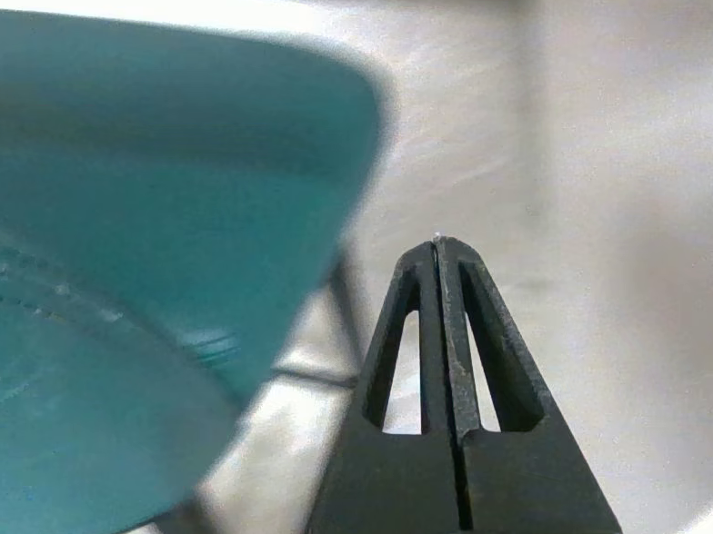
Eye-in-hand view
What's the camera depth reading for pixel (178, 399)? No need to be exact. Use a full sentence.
From where the picture was taken, pixel (178, 399) is about 24 cm away.

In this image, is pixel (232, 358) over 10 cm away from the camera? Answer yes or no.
Yes

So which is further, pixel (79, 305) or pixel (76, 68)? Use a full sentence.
Between pixel (79, 305) and pixel (76, 68), the more distant from the lens is pixel (76, 68).

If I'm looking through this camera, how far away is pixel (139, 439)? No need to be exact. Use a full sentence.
Relative to the camera, pixel (139, 439) sits at a depth of 23 cm.

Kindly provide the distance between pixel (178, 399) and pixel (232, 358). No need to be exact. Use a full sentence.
The actual distance between pixel (178, 399) and pixel (232, 358) is close to 6 cm.

